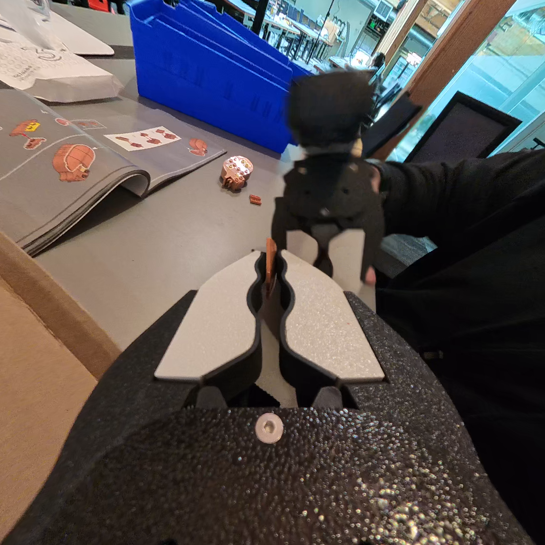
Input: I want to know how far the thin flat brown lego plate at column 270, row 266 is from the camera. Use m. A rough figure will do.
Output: 0.12 metres
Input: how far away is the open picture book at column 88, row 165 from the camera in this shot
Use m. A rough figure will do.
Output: 0.20 metres
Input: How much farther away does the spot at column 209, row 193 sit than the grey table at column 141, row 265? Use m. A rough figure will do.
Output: 0.10 metres
